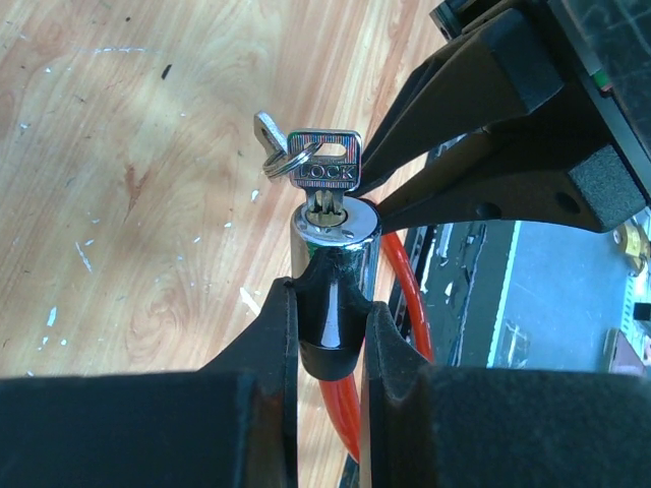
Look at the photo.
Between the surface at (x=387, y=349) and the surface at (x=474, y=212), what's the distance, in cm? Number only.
7.3
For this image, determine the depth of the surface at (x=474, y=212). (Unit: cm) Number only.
14.7
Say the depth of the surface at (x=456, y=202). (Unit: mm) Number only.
149
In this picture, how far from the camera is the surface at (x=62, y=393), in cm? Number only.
3.5
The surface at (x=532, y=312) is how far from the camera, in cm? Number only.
48.0
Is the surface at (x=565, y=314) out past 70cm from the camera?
No
